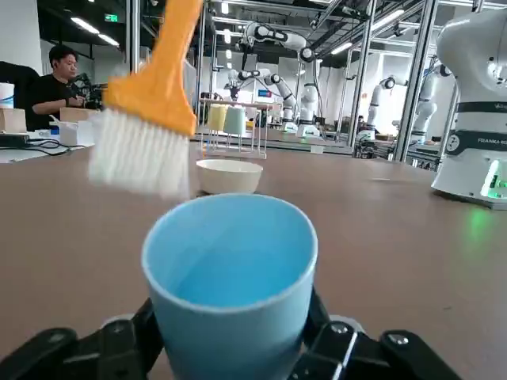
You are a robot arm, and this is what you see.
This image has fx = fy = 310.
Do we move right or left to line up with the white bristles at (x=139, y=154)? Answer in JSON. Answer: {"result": "left"}
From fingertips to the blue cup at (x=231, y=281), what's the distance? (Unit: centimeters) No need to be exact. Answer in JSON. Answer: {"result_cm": 1}
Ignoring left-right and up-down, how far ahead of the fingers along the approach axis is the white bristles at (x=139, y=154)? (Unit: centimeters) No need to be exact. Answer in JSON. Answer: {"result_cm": 3}
